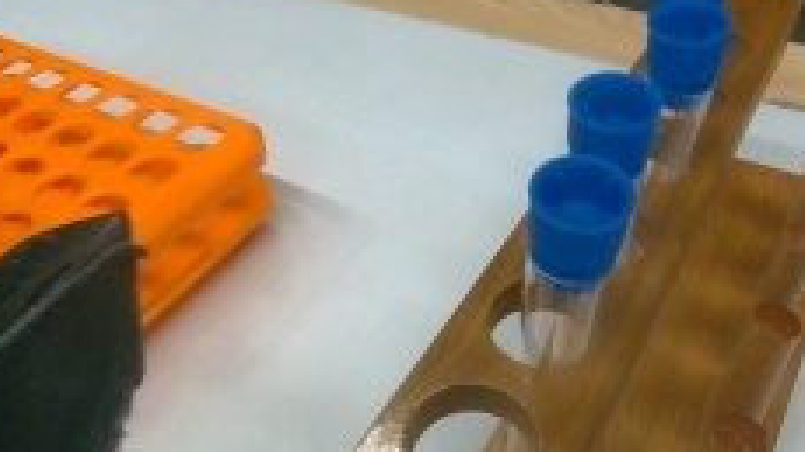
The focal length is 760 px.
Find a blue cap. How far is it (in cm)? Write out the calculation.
Location: (582, 190)
Endpoints: (582, 155), (582, 285)
Size in the image = 285 - 155 = 130 px
True size: about 2.0 cm
Distance from the camera = focal length * true size / size in the image = 760 * 2.0 / 130 = 11.7 cm
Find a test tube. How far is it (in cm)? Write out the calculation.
Location: (691, 22)
Endpoints: (689, 1), (689, 155)
Size in the image = 155 - 1 = 154 px
True size: about 3.4 cm
Distance from the camera = focal length * true size / size in the image = 760 * 3.4 / 154 = 16.8 cm
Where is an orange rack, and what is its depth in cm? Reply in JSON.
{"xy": [57, 145], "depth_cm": 27.8}
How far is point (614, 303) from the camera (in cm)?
15.2
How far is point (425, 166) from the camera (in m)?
0.33
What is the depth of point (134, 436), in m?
0.24
